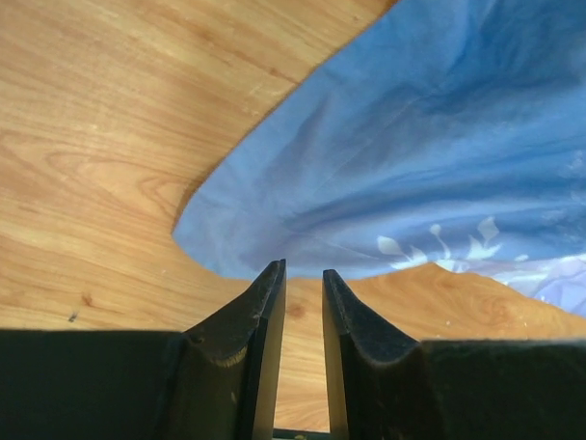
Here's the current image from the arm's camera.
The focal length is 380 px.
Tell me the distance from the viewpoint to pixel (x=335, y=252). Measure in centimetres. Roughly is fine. 23
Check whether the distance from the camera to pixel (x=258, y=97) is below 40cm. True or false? true
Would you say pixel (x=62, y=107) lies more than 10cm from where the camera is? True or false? true
